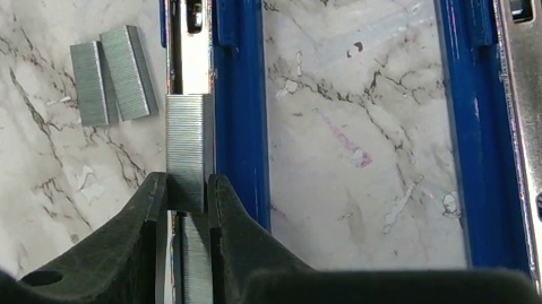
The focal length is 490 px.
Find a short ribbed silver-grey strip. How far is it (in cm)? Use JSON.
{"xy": [125, 59], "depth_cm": 18.7}
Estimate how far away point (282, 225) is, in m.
0.182
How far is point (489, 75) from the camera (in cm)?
13.9
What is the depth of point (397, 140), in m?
0.166
